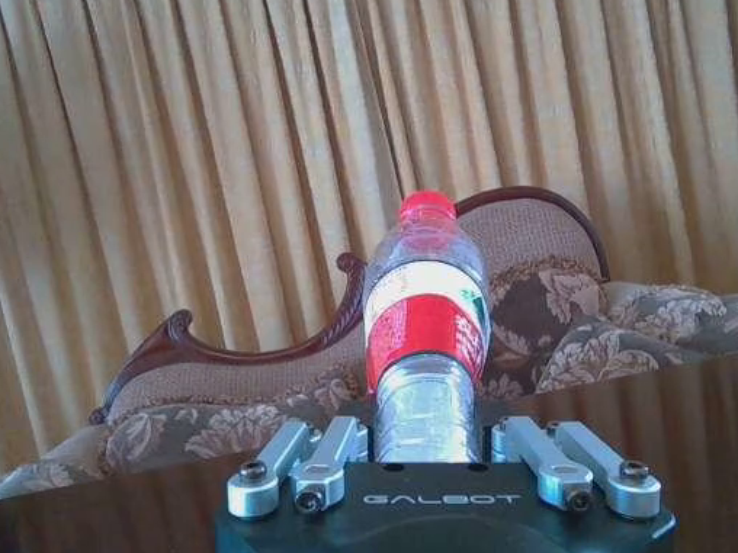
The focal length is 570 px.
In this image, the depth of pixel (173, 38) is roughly 2.24 m.
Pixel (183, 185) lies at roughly 2.30 m from the camera.
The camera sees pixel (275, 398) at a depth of 1.64 m.
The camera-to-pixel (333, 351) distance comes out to 1.78 m.
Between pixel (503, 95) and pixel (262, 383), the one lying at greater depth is pixel (503, 95).
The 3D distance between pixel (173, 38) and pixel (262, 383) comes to 1.42 m.
